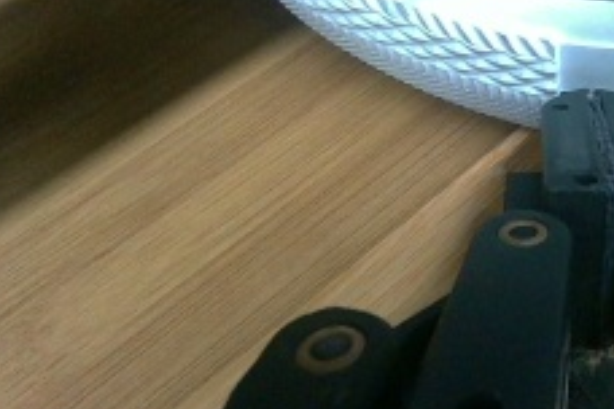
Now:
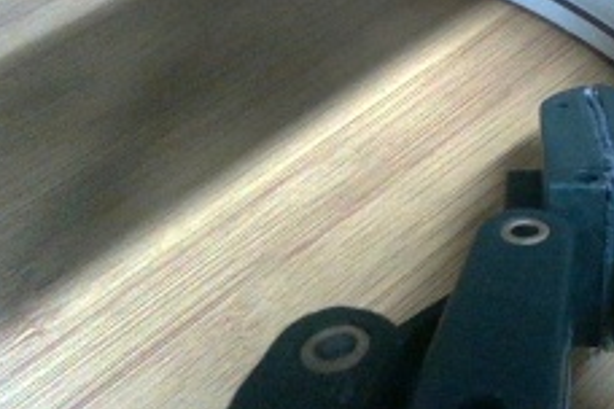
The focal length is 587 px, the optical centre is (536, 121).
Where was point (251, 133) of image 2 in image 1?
[78, 148]
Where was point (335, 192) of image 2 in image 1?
[141, 203]
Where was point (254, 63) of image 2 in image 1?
[92, 81]
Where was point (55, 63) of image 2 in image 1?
out of view
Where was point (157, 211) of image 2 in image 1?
out of view
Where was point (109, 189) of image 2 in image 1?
out of view
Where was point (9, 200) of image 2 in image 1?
out of view
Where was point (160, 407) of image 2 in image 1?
out of view
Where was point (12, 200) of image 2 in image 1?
out of view
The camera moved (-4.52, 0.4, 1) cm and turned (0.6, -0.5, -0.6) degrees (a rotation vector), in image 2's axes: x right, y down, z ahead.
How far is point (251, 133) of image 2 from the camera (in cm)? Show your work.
Match in image 1: (78, 148)
Lens distortion: small
Corrected for the turn = (78, 148) rotated by (-0.6, 0.5, 0.6) degrees = (86, 149)
Shift in x = 86 − 251 = -165 px
Pixels from centre = 86 − 536 = -450 px
Depth = (focal length × move right − pixels from centre × move ahead) / shift = (587 × (-4.52) − (-450) × 1) / (-165) = (-2653.24 − (-450)) / (-165) = -2203.24 / (-165) = 13.4 cm
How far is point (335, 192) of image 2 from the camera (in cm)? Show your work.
Match in image 1: (141, 203)
Lens distortion: small
Corrected for the turn = (141, 203) rotated by (-0.6, 0.5, 0.6) degrees = (147, 205)
Shift in x = 147 − 335 = -188 px
Pixels from centre = 147 − 536 = -389 px
Depth = (focal length × move right − pixels from centre × move ahead) / shift = (587 × (-4.52) − (-389) × 1) / (-188) = (-2653.24 − (-389)) / (-188) = -2264.24 / (-188) = 12.0 cm
